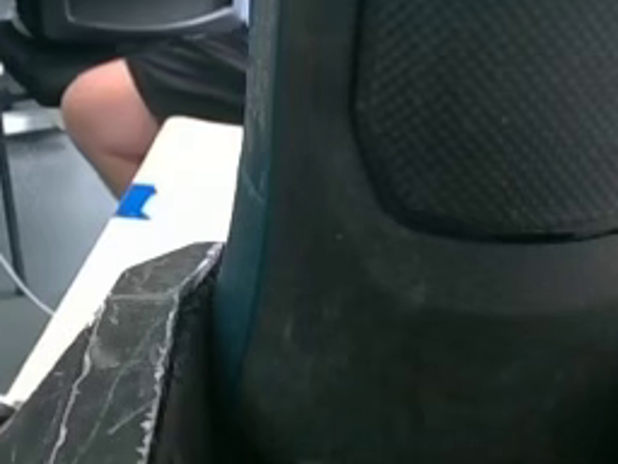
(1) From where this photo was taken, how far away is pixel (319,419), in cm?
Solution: Somewhere near 7.4cm.
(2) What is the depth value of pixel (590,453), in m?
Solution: 0.077m.
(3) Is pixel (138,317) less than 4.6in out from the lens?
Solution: Yep.
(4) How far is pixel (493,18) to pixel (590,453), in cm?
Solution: About 3.7cm, straight-line.
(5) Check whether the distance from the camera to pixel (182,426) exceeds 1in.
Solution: Yep.
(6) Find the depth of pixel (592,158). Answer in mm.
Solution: Approximately 65mm.
